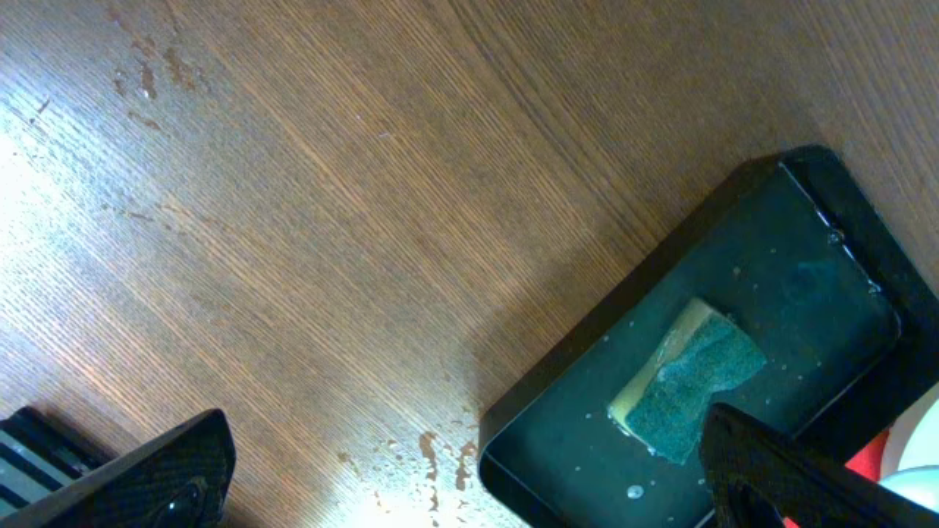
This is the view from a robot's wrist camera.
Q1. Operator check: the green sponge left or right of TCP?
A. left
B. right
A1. B. right

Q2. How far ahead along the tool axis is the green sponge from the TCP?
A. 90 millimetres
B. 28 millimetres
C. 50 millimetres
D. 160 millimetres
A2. D. 160 millimetres

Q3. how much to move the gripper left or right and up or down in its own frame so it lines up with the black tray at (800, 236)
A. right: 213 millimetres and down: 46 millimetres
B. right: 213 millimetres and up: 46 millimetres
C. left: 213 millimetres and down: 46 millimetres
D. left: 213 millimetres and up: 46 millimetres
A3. A. right: 213 millimetres and down: 46 millimetres

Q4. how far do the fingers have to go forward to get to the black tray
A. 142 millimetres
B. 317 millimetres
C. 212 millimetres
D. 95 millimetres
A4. C. 212 millimetres

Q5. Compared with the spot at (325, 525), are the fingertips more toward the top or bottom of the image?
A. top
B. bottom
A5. A. top

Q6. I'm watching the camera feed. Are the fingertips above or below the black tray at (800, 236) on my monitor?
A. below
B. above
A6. A. below

